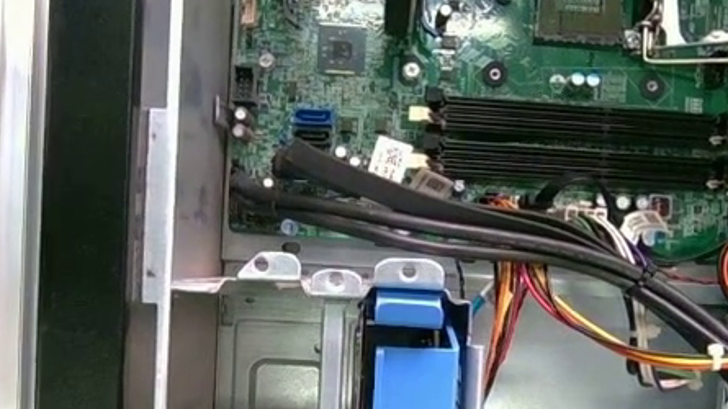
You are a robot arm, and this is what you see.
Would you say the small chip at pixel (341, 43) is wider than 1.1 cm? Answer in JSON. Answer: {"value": true}
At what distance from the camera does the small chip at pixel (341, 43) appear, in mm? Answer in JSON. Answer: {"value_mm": 294}
